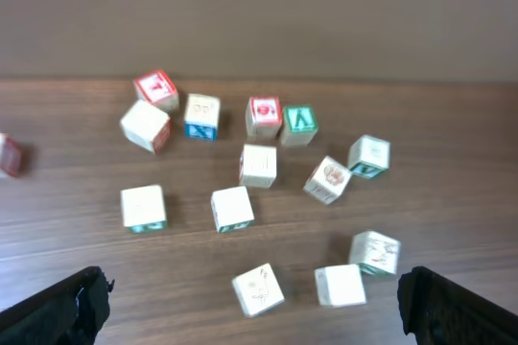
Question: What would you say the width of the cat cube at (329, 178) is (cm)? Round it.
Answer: 3 cm

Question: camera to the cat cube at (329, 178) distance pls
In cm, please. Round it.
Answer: 29 cm

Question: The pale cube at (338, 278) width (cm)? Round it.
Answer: 4 cm

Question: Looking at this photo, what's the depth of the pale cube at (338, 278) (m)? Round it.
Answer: 0.26 m

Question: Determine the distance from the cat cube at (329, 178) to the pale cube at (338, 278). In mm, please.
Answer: 88 mm

